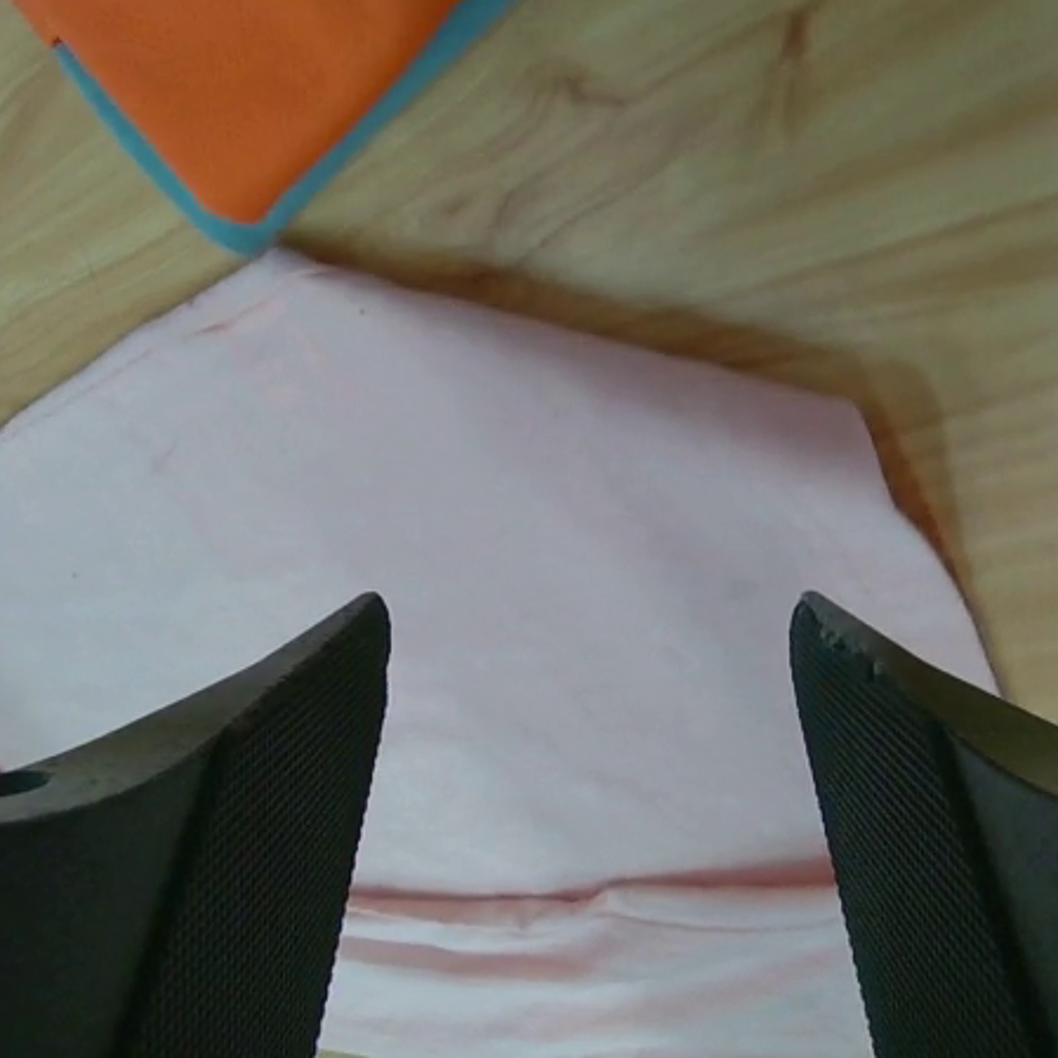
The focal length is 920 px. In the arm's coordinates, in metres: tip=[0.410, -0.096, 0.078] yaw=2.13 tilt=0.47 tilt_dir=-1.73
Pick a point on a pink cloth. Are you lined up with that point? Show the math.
Pink cloth: pixel (590, 526)
Where the gripper would land: (690, 451)
Offset right in the image ≈ -0.023 m
Offset up in the image ≈ -0.026 m
Image right, in the arm's axes = (cos(yaw), sin(yaw)) = (cos(2.13), sin(2.13)) = (-0.531, 0.848)
Image up, in the arm's axes = (-sin(yaw), cos(yaw)) = (-0.848, -0.531)
Move = offset right × image right + offset up × image up = -0.023 × (-0.531, 0.848) + (-0.026) × (-0.848, -0.531) = (0.034, -0.006) m
Target = tip + move = (0.410, -0.096) + (0.034, -0.006) = (0.444, -0.102) m
Distance to move = √(0.034² + (-0.006)²) = 0.035 m
Lined up (within 0.02 m)? 0.035 ≥ 0.02, so no
